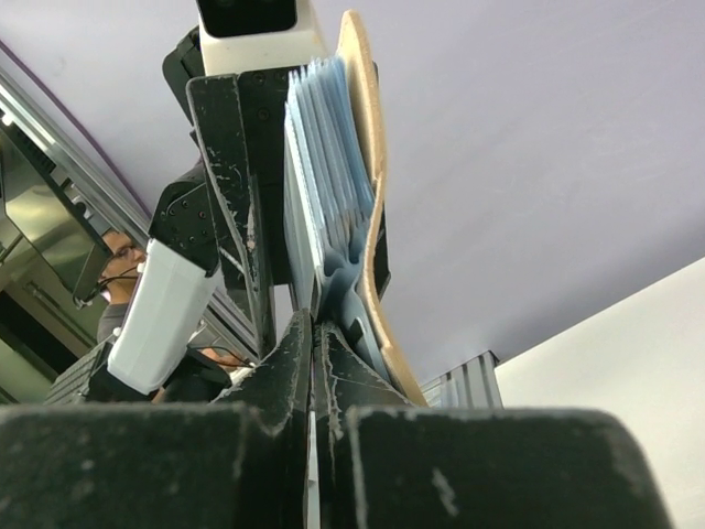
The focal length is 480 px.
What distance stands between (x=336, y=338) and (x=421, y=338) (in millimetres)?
660

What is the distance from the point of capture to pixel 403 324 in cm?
75.3

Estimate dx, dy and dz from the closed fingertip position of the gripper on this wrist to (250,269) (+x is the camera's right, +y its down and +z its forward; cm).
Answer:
(-2.7, -1.5, 3.2)

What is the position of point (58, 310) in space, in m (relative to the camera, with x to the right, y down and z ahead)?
(-2.952, 0.459, 4.554)

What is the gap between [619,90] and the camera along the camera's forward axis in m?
0.578

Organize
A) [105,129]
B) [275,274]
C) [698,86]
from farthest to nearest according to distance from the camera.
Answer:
1. [105,129]
2. [698,86]
3. [275,274]

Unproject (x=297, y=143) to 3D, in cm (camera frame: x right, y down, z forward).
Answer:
(-1.6, -3.5, 13.6)

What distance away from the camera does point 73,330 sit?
457.5 centimetres

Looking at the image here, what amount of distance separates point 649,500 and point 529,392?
25.52 inches

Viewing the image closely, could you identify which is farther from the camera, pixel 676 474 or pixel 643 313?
pixel 643 313

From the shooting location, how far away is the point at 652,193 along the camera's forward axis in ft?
2.043

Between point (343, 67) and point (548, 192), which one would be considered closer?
point (343, 67)

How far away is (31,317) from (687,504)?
528.3 cm

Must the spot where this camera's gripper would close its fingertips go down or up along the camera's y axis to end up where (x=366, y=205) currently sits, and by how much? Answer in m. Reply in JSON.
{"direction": "up", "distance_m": 0.034}

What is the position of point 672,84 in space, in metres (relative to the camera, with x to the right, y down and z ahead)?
(0.364, -0.206, 0.569)

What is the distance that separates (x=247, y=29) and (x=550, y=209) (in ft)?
1.753

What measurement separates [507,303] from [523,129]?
250mm

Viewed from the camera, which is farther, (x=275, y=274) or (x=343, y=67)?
(x=275, y=274)

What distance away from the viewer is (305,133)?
0.444ft

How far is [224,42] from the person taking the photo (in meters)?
0.211

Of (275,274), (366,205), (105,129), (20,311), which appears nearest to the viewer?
(366,205)

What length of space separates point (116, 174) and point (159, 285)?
0.423 metres

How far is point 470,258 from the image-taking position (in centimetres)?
69.1

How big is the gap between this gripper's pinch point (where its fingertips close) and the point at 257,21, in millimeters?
144

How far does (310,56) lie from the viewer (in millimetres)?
218

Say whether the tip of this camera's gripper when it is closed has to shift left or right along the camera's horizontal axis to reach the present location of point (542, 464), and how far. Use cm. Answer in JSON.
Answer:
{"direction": "right", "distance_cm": 2.5}

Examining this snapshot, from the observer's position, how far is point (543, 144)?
0.613m
